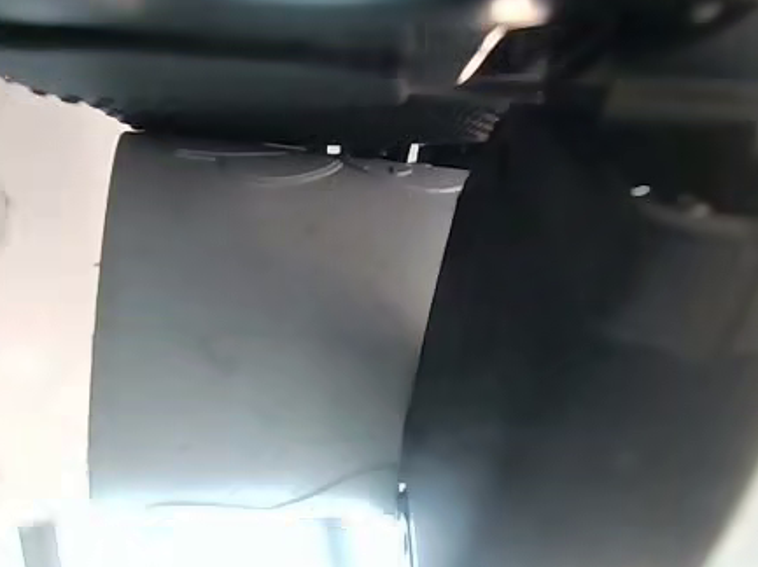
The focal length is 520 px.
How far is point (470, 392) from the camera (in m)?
0.060
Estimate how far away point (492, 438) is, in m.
0.058
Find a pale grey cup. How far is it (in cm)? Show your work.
Position in the image: (251, 326)
Edge pixels: (252, 508), (290, 154)
Span in pixels = √((290 - 252)² + (508 - 154)²) = 356 px
Real span ≈ 5.2 cm
Depth = focal length × real span / span in pixels = 520 × 5.2 / 356 = 7.6 cm
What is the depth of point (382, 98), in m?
0.061
